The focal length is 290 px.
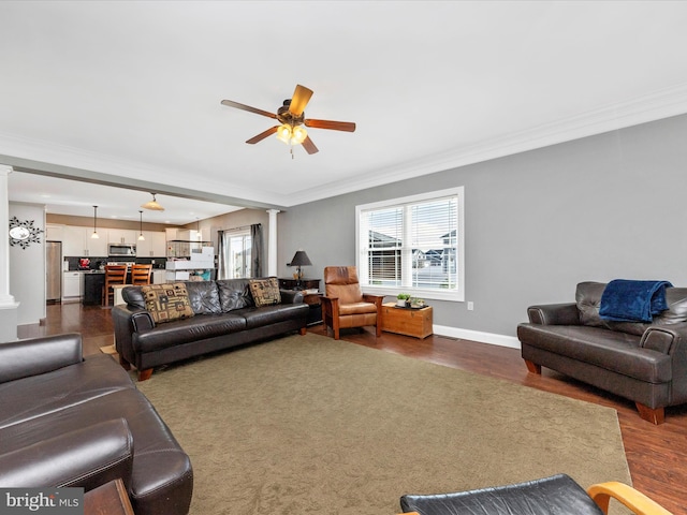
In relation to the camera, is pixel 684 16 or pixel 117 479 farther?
pixel 684 16

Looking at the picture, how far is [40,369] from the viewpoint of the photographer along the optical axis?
1.77 metres

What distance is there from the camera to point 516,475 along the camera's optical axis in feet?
4.94

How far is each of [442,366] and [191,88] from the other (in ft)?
11.6

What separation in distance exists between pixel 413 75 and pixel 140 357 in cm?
353

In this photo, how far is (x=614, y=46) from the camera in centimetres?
210

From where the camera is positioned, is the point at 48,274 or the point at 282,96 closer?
the point at 282,96

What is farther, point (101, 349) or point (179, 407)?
point (101, 349)

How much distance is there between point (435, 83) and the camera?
249 centimetres

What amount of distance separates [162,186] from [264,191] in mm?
1912

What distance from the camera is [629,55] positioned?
2188 millimetres

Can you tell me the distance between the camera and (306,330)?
452 cm

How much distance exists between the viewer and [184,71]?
2311 millimetres

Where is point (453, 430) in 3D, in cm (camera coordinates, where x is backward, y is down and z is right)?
(-190, 113, 72)

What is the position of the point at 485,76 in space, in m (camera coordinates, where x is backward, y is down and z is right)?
(-2.41, -1.50, 1.18)

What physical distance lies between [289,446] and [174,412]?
1.01 metres

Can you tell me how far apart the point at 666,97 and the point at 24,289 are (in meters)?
9.97

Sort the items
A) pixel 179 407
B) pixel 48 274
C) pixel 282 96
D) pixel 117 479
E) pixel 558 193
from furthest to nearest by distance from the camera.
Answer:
pixel 48 274
pixel 558 193
pixel 282 96
pixel 179 407
pixel 117 479

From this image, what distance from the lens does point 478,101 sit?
278cm

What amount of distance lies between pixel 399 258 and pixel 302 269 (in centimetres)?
241

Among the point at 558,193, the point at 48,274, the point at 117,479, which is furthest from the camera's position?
the point at 48,274

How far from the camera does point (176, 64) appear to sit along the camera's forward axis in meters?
2.23

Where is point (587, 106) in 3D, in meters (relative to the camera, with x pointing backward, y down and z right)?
(-2.90, -1.51, 2.44)
